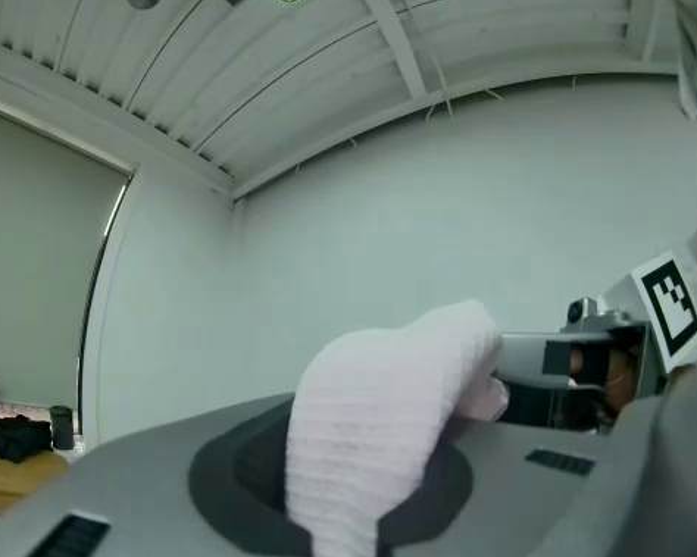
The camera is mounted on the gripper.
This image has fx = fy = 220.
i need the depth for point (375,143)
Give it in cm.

The camera is 151.9 cm from point (375,143).

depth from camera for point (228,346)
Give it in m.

1.660 m from the camera.

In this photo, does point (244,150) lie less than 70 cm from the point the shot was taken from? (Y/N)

N

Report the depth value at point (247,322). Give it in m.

I'd estimate 1.625 m.

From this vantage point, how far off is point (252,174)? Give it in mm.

It's roughly 1875 mm from the lens.

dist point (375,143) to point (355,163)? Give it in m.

About 0.223 m, straight-line.

